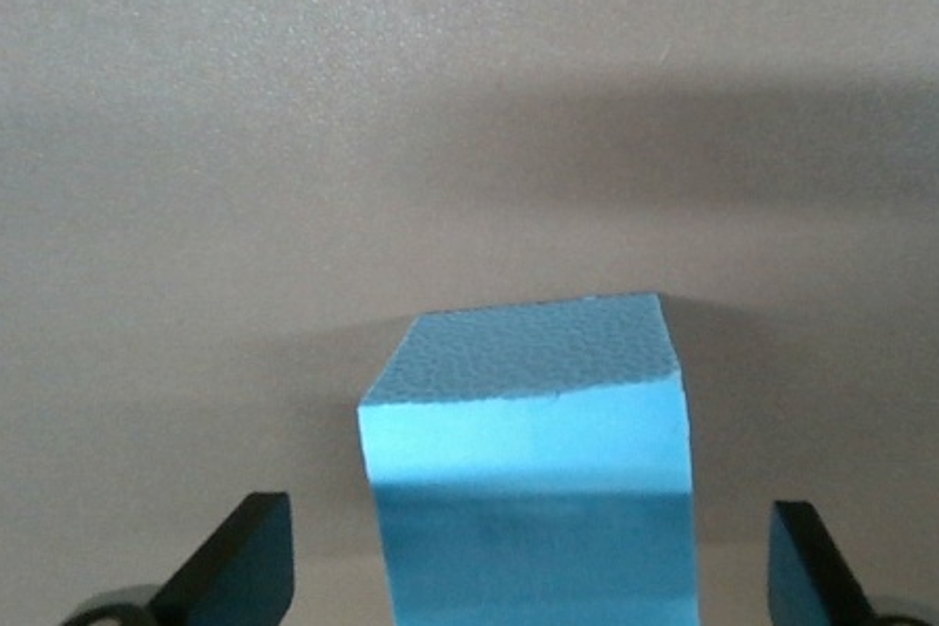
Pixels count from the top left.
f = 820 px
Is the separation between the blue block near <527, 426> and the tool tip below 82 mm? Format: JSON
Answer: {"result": true}
